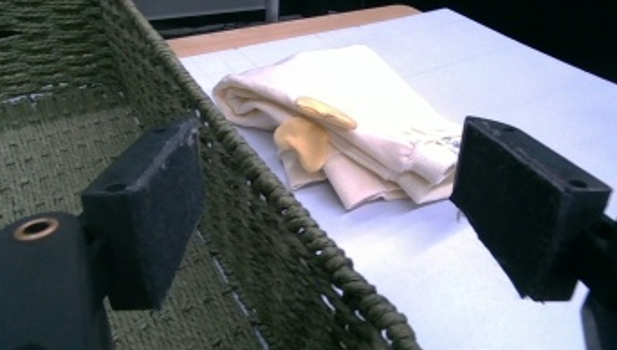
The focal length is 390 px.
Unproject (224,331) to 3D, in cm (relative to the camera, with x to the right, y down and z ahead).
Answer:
(-4.5, 8.4, 21.1)

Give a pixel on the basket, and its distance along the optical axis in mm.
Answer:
(289, 224), 129 mm

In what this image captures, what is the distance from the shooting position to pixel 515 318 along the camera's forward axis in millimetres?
238

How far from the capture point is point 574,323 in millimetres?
238

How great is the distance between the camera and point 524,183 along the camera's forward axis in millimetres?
81

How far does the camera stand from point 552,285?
3.07 inches

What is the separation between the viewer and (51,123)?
33.0 centimetres

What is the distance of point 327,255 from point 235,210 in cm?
7.2

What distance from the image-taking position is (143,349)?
20.1 cm

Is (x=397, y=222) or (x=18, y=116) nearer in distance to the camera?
(x=397, y=222)

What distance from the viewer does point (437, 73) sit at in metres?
0.483

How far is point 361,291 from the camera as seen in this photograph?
107 millimetres

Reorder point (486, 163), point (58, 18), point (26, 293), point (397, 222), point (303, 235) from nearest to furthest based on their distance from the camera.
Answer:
point (26, 293), point (486, 163), point (303, 235), point (397, 222), point (58, 18)

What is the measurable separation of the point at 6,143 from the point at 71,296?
12.84 inches

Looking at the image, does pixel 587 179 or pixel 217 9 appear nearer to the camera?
pixel 587 179

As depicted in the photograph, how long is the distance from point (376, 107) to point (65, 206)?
0.835ft

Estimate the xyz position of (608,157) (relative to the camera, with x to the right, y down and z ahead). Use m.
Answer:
(0.293, -0.017, 0.377)

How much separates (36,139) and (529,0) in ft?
3.863
